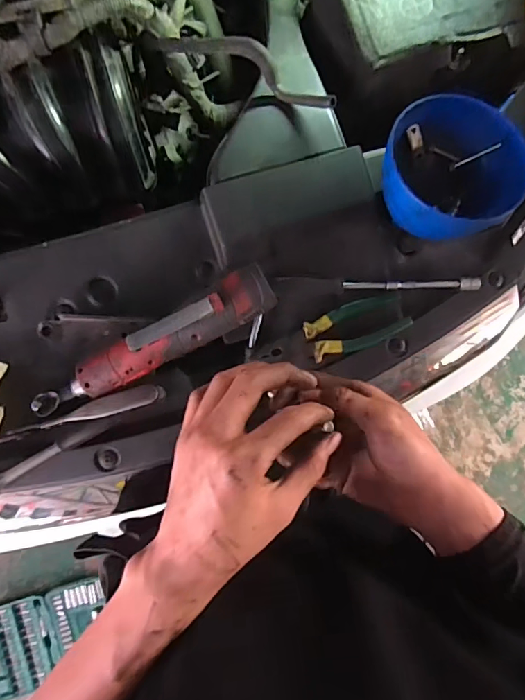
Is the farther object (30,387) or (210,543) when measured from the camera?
(30,387)

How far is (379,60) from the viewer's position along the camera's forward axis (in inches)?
20.24

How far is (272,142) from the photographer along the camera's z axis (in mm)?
520

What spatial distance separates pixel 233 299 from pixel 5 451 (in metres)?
0.311

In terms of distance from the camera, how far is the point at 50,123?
1.820ft

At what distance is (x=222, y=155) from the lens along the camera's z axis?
1.718 ft

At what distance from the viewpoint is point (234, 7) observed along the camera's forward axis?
0.758 metres

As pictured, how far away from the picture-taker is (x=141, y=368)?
48.4 centimetres

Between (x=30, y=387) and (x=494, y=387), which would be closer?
(x=30, y=387)

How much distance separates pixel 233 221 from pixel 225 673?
41.5cm

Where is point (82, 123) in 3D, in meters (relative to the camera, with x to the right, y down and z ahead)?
(-0.221, -0.279, 0.565)

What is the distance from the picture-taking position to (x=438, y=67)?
0.534 metres

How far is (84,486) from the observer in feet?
4.143

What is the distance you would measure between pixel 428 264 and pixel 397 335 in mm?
106

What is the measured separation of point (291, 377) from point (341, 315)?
0.854 feet

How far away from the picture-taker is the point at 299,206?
511mm

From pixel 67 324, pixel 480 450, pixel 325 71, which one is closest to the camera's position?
pixel 67 324

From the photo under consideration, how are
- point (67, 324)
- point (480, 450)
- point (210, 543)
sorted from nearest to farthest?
point (210, 543)
point (67, 324)
point (480, 450)

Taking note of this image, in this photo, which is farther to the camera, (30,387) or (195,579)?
(30,387)

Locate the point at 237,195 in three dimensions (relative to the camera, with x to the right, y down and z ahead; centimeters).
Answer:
(-2.7, -17.1, 50.7)

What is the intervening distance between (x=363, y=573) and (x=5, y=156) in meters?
0.605

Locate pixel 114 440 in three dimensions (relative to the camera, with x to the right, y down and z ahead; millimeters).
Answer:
(-167, 102, 517)

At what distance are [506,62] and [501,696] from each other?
26.40 inches
